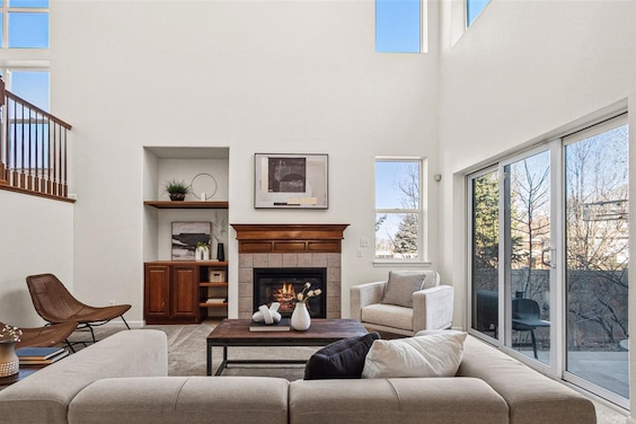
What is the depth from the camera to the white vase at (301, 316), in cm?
294.9
